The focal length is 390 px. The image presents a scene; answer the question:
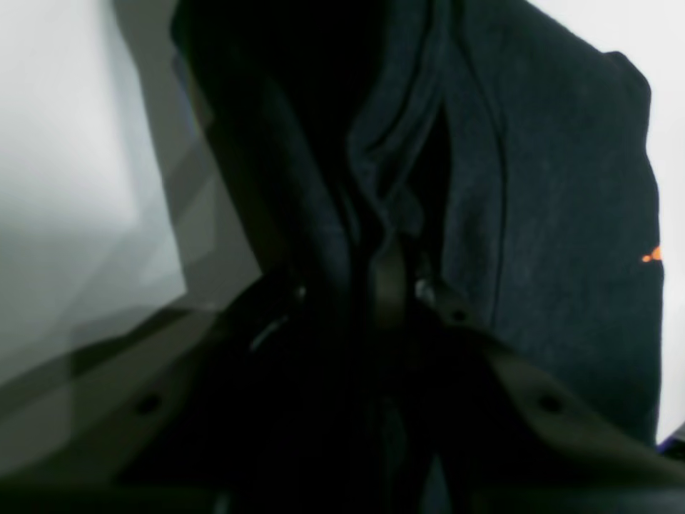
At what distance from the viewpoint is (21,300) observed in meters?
0.090

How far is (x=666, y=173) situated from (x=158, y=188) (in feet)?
1.389

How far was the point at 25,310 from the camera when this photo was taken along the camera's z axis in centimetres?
9.1

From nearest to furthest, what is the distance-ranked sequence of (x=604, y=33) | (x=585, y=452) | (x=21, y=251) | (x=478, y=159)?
(x=585, y=452) → (x=21, y=251) → (x=478, y=159) → (x=604, y=33)

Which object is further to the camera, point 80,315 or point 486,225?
point 486,225

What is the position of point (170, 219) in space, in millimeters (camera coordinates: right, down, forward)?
(-46, -10, 106)

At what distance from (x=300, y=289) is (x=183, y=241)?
38 mm

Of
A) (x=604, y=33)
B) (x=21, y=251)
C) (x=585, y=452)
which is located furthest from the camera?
(x=604, y=33)

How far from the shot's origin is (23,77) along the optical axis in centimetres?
8.5

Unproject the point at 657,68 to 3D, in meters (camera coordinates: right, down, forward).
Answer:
(0.255, -0.153, 0.304)

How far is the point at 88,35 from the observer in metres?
0.090

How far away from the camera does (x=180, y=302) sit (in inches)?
4.31

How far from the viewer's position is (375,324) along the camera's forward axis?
9.8 cm

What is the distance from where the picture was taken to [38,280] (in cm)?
9.1

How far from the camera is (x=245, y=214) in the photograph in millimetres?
115

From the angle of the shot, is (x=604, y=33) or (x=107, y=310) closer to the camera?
(x=107, y=310)

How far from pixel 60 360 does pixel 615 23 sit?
351 mm

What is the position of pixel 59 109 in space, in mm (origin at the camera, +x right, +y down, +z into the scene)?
(-64, -33, 89)

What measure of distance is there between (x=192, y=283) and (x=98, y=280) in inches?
0.89

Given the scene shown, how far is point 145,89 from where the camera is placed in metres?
0.099

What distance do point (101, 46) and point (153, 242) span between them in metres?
0.048

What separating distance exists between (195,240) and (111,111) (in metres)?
0.037

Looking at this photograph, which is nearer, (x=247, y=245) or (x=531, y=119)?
(x=247, y=245)
